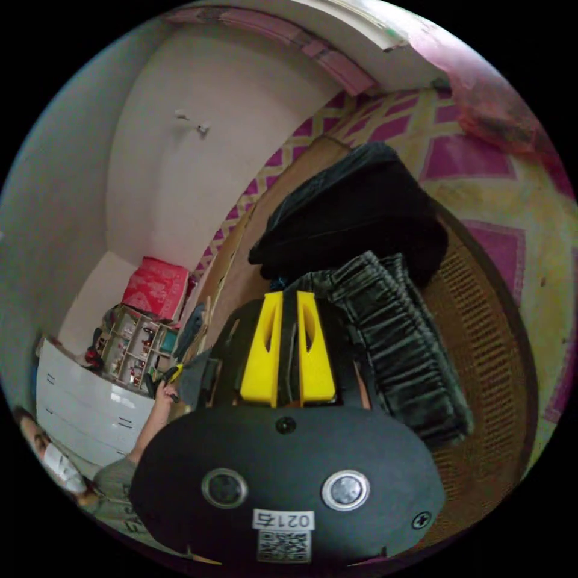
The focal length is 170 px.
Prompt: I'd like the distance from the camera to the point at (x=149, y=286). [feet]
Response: 10.0

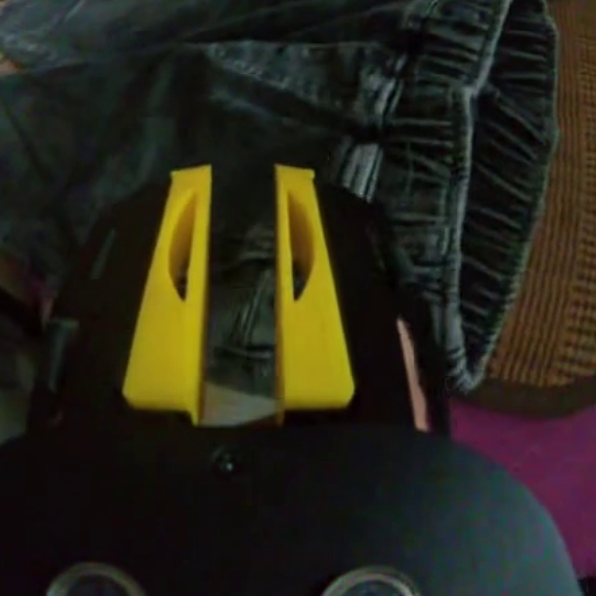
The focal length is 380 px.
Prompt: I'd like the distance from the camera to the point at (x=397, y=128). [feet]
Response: 1.0

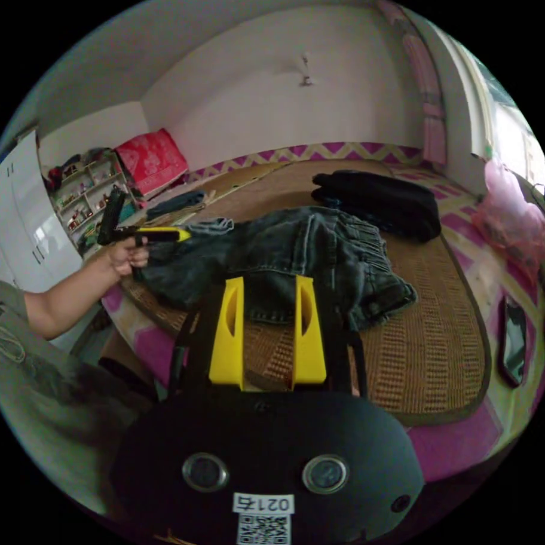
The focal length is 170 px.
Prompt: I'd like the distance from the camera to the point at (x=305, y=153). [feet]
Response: 7.2

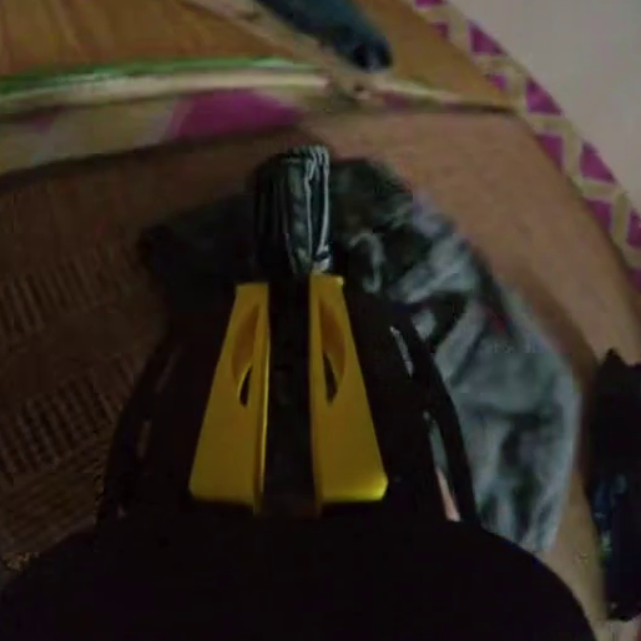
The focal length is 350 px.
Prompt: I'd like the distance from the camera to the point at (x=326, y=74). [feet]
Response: 2.1

